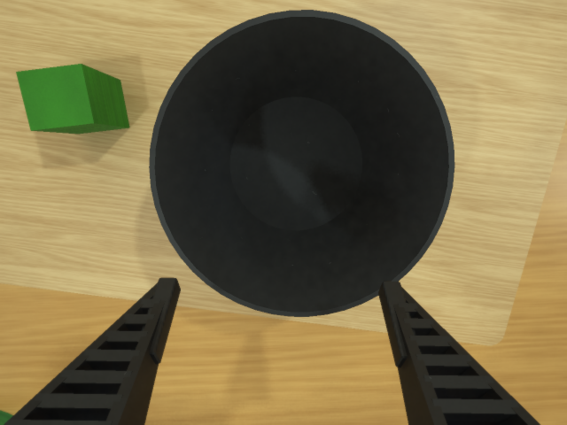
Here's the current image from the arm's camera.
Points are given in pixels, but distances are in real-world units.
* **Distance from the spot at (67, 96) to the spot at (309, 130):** 6.3 inches
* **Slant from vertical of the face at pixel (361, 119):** 22 deg
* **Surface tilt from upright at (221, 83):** 7 deg
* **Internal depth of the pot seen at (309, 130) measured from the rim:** 3.9 inches
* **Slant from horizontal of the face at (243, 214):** 65 deg
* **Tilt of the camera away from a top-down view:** 11 deg
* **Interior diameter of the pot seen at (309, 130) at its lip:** 5.5 inches
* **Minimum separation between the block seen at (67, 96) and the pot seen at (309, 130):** 2.4 inches
